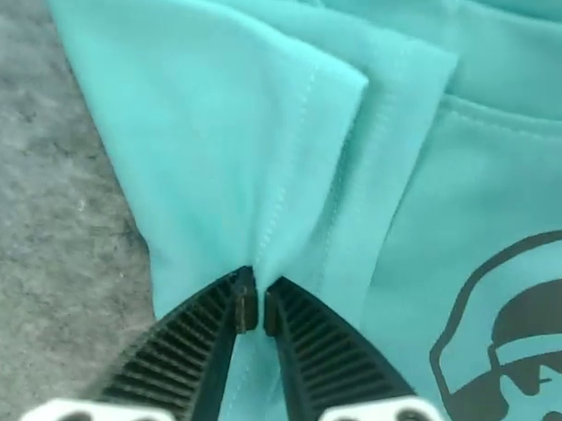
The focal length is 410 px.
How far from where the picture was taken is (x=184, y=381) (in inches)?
3.35

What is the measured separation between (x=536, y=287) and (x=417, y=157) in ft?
0.186

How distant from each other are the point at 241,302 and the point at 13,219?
77 millimetres

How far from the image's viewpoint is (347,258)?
126mm

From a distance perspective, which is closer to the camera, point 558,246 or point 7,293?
point 558,246

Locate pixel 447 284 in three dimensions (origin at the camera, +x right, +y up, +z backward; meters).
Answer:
(0.052, -0.023, -0.128)

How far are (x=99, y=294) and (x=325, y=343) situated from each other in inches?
3.37

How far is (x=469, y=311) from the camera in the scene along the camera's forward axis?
130 millimetres

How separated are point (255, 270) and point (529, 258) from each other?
82 millimetres

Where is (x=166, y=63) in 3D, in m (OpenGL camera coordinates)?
(-0.029, 0.037, -0.106)

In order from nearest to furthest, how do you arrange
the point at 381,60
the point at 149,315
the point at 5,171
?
the point at 381,60, the point at 5,171, the point at 149,315

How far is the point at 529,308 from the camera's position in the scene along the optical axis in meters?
0.127

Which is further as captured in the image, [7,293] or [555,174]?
[7,293]

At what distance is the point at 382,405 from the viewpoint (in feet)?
0.249

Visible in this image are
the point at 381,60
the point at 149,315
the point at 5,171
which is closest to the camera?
the point at 381,60

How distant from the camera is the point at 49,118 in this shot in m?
0.117

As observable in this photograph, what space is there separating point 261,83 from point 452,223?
0.067m

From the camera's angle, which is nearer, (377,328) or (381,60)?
(381,60)

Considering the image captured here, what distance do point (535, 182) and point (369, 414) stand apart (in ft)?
0.260

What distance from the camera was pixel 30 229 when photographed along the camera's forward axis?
0.132 m

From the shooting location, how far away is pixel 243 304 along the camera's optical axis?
4.54 inches

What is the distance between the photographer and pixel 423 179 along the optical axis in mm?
114

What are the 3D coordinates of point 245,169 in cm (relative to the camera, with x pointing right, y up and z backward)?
(-1.0, 1.2, -11.9)
